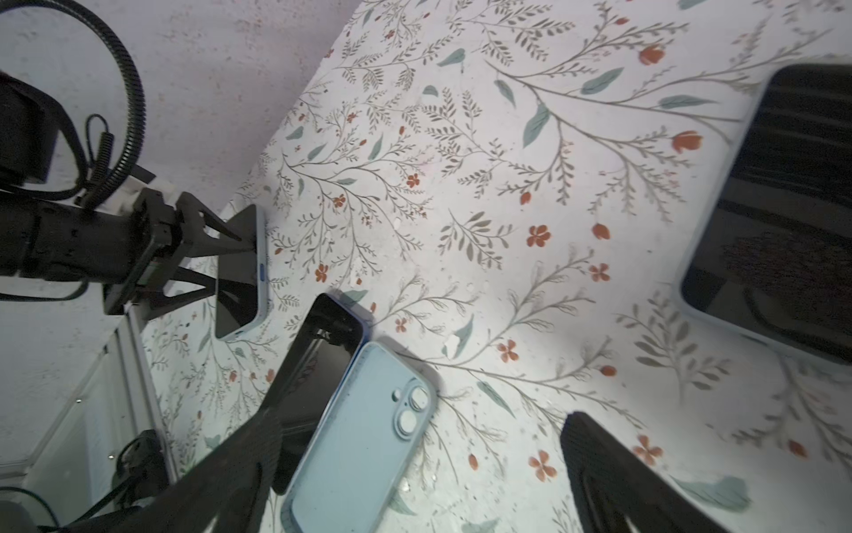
From the hand's current position, the phone case located at <374, 424> is to the left.
Along where the gripper points, the separation between its tips and the phone case located at <374, 424> is nine centimetres.
